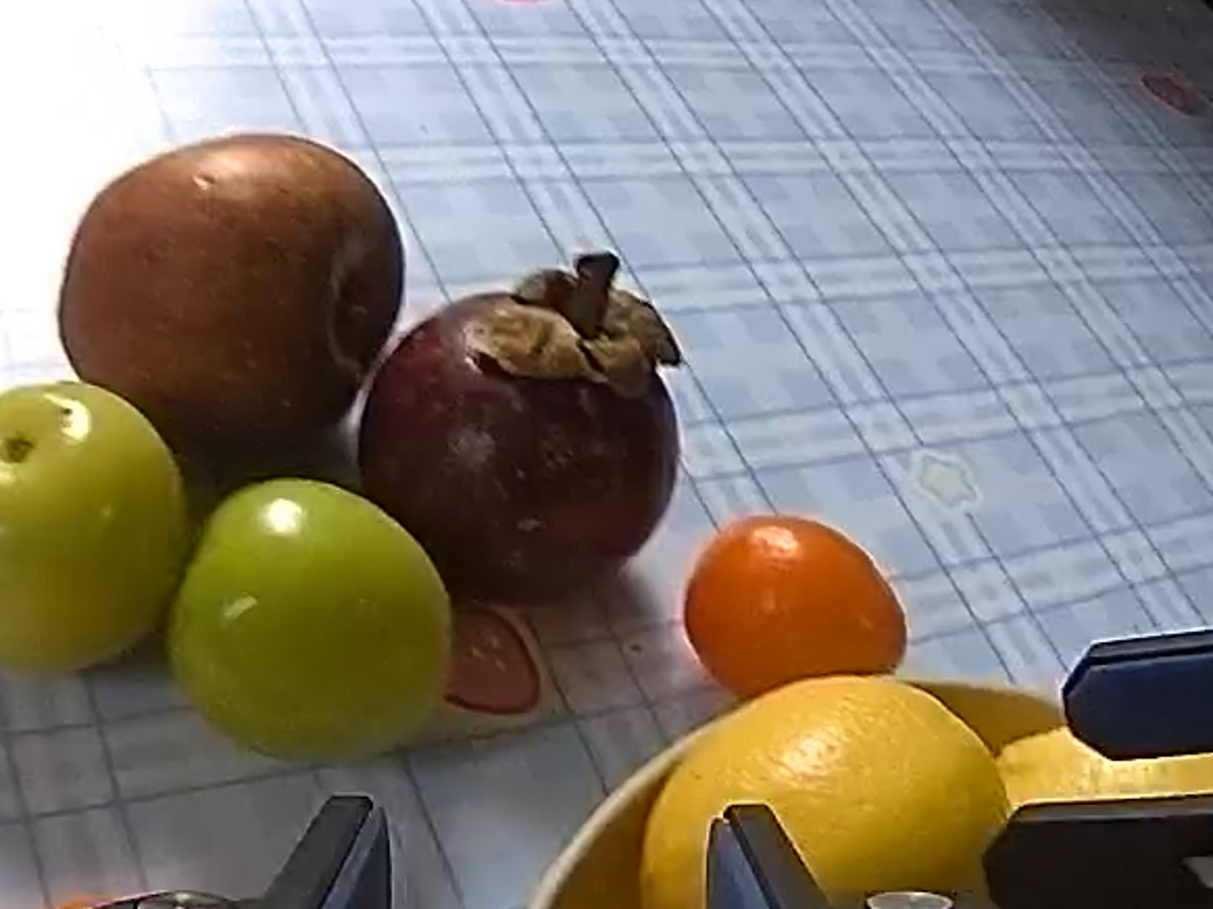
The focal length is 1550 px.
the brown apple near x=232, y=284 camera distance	250 mm.
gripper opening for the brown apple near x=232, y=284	61 mm.
